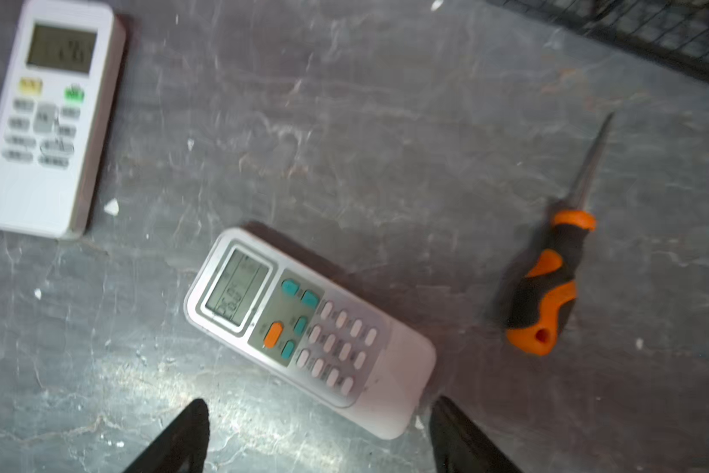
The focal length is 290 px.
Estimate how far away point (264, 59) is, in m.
0.187
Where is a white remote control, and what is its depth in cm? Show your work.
Pixel: (325, 341)
Opposite edges: (202, 267), (419, 397)
Apparent size = sqrt((419 - 202)^2 + (397 - 267)^2) = 253 px
Physical size: about 13.5 cm
Distance from the camera = focal length * physical size / apparent size = 290 * 13.5 / 253 = 15.5 cm
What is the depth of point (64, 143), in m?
0.163
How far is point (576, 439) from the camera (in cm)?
16.7
